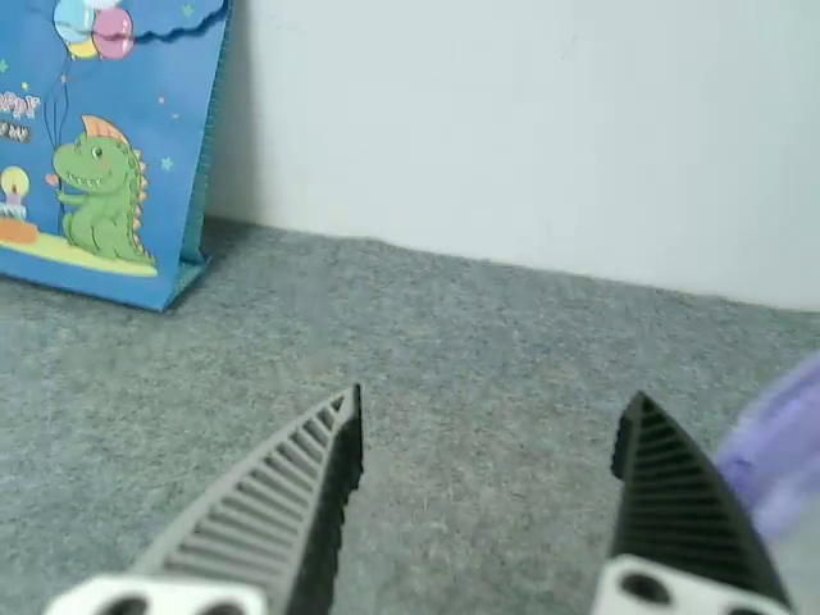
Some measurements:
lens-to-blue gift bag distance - 42.2 cm.
